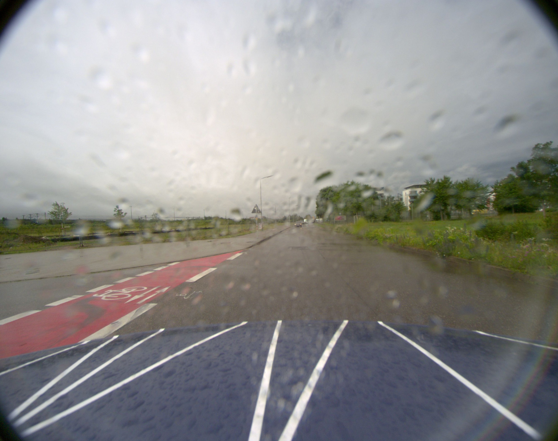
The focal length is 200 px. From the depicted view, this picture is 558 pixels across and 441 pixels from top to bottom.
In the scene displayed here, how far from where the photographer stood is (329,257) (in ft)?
27.8

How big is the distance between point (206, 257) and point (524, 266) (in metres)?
10.3

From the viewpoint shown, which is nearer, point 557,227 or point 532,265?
point 532,265

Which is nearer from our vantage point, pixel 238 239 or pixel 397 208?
pixel 238 239

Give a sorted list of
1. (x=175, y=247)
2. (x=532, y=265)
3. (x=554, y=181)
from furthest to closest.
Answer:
(x=554, y=181), (x=175, y=247), (x=532, y=265)

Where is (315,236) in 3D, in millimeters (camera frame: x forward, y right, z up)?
(18684, 3401, -1325)

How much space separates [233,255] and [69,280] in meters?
5.56

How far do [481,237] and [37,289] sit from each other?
15904mm

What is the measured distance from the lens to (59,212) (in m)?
34.0

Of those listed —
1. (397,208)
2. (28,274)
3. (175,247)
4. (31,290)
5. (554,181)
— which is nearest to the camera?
(31,290)

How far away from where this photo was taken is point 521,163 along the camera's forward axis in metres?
23.3

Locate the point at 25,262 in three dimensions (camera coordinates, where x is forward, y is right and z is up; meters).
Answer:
(9.74, -12.67, -1.98)

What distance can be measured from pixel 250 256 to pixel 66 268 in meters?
7.42

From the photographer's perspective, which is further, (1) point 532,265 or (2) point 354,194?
(2) point 354,194

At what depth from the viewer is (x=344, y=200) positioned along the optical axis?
40.6 meters

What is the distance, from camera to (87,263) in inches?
342

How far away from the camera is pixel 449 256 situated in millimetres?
6673

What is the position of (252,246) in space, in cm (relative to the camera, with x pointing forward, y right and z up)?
(1230, -171, -149)

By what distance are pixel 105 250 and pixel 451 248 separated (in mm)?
18473

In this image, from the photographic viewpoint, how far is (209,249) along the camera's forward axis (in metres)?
11.6

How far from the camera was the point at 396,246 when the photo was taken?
33.9ft

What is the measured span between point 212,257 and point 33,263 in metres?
8.84

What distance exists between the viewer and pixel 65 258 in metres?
10.5
